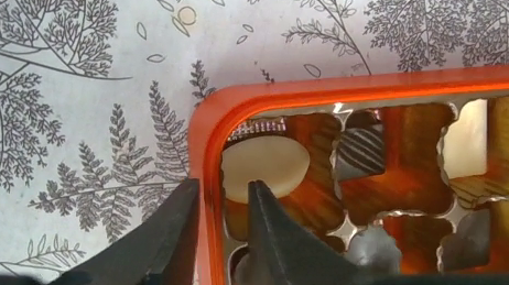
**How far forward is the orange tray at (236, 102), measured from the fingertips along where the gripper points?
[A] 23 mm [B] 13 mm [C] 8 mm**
A

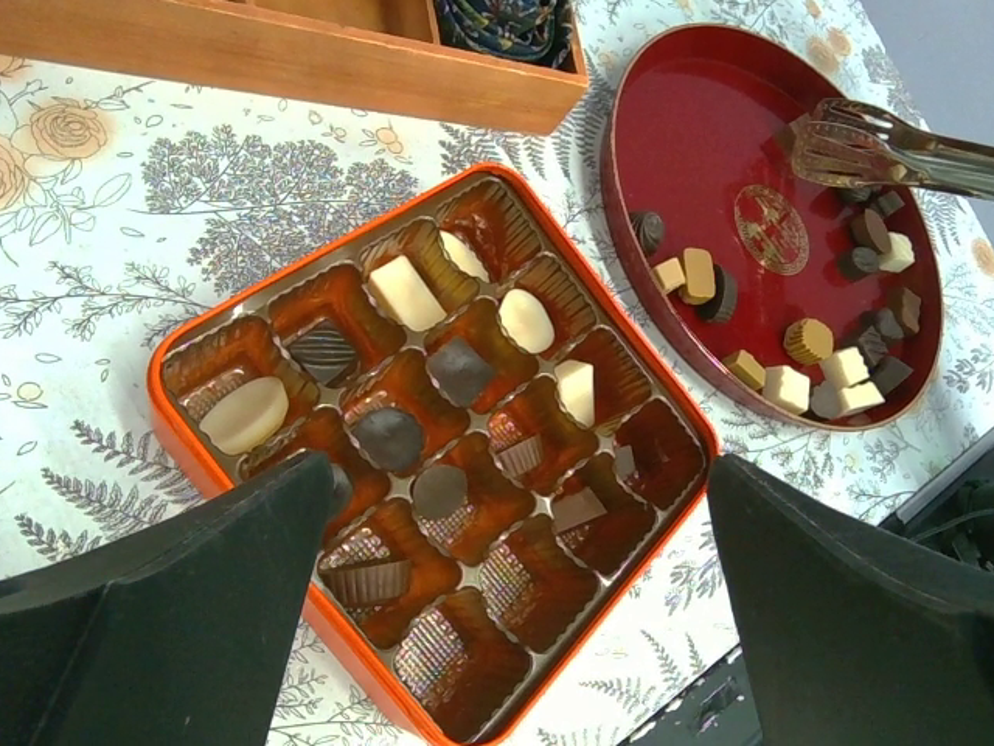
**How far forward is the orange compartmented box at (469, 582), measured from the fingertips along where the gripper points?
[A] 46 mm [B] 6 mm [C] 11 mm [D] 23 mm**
D

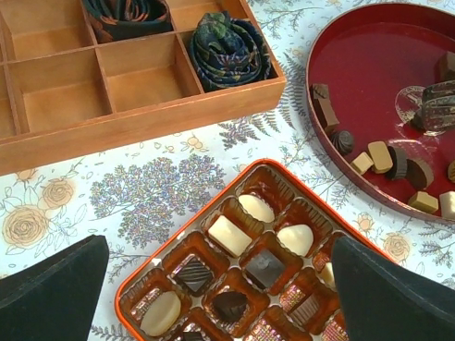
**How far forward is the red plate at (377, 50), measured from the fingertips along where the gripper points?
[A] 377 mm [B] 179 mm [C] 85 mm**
A

